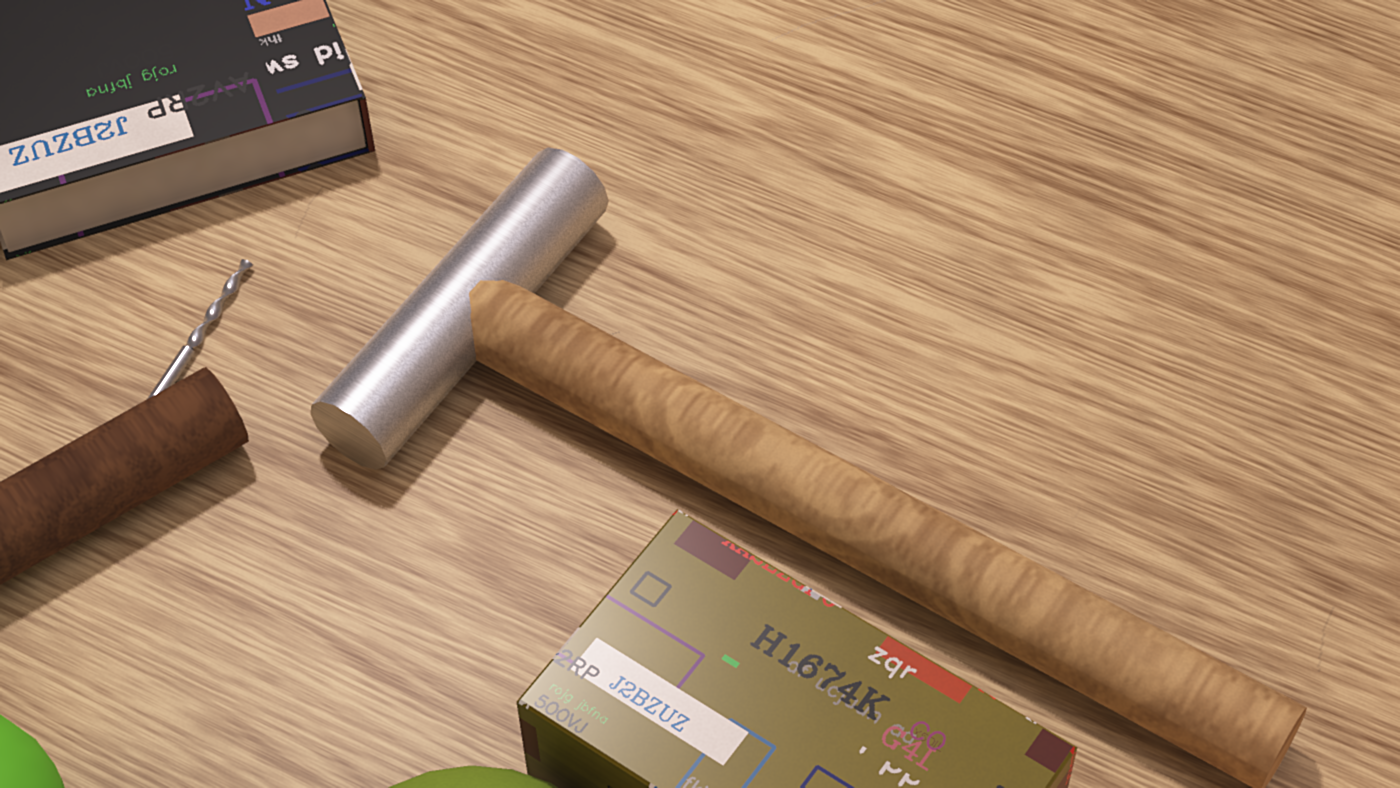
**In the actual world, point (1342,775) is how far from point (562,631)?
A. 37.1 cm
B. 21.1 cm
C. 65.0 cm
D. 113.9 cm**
B. 21.1 cm

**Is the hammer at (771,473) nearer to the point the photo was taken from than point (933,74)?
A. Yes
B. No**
A. Yes

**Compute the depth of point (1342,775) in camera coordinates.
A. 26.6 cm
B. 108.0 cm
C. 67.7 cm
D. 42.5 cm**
C. 67.7 cm

